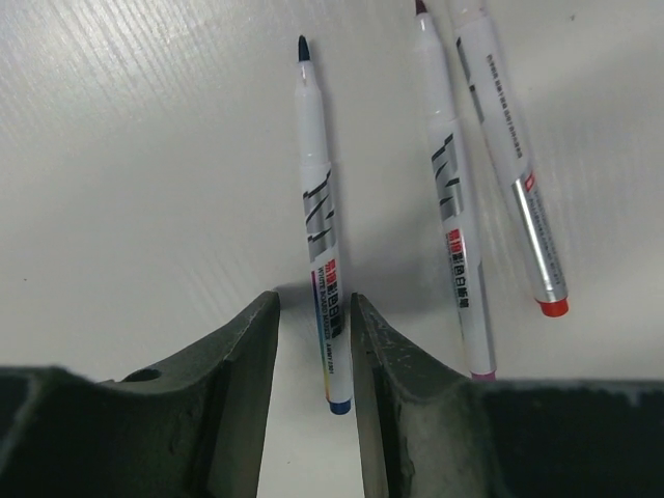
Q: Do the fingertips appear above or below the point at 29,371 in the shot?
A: above
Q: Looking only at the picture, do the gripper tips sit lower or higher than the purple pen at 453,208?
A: lower
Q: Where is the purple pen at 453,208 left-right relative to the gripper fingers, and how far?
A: 3.7 centimetres to the right
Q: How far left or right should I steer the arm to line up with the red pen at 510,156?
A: 5.2 centimetres to the right
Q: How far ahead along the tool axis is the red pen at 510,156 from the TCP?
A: 1.7 centimetres
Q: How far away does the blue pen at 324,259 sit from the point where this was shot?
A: 13.6 centimetres
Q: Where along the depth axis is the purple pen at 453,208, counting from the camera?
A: 12.7 centimetres
